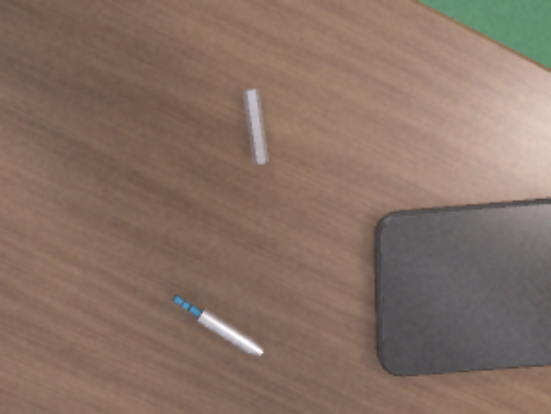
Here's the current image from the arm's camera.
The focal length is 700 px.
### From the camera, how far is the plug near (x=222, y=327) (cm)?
30.3 cm

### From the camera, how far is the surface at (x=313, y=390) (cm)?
31.8 cm

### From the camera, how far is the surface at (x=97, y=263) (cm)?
30.1 cm

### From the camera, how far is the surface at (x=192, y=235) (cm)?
30.3 cm

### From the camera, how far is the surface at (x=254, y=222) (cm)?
30.5 cm

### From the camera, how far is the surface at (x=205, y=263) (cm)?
30.6 cm

